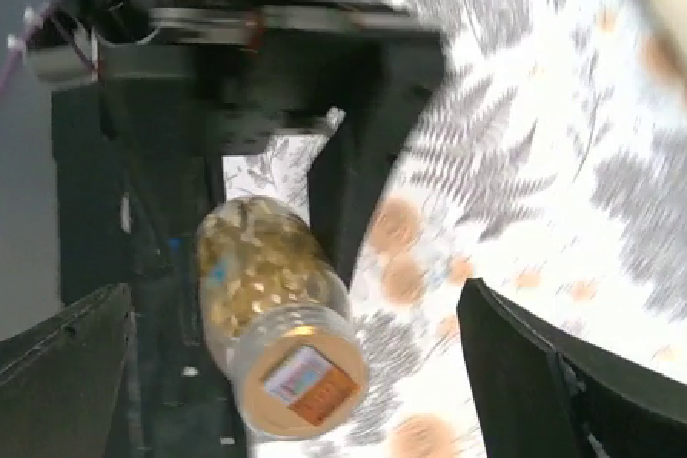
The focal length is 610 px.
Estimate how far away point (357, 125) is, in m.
0.201
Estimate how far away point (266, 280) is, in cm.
19.6
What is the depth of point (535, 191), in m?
0.416
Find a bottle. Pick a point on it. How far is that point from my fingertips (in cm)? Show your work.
Where the fingertips would meet: pixel (296, 298), depth ≈ 14.9 cm
Bottle: pixel (278, 332), depth ≈ 17.1 cm
Ahead = object depth - fingertip depth = 17.1 - 14.9 = 2.2 cm
Right of the fingertips ≈ -0.5 cm
Down from the fingertips ≈ 1.3 cm
Straight-line distance = √(ahead² + right² + down²) = √(2.2² + (-0.5)² + 1.3²) = 2.6 cm
